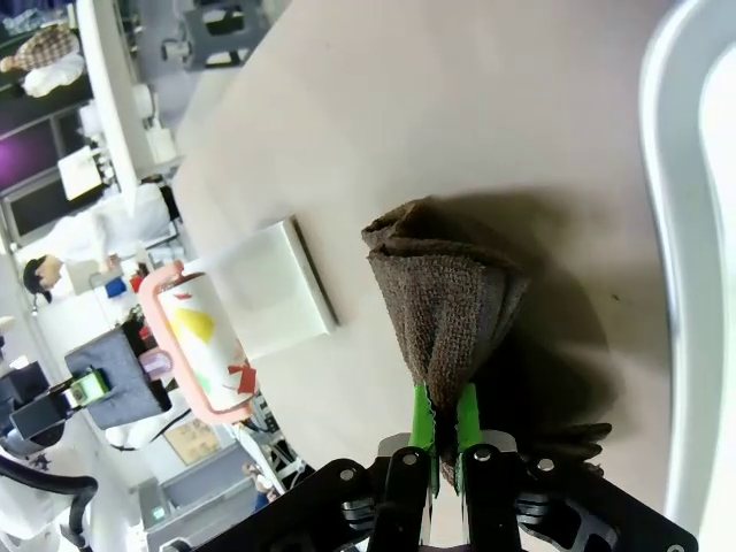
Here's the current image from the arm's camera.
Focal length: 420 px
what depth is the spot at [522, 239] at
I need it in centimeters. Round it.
18 centimeters
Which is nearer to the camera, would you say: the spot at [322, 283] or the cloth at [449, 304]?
the cloth at [449, 304]
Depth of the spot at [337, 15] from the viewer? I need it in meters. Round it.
0.20 meters
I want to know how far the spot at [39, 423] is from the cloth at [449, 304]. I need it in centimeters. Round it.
36 centimeters
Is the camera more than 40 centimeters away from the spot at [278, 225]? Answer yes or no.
no
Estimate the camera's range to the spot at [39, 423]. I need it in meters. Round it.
0.27 meters
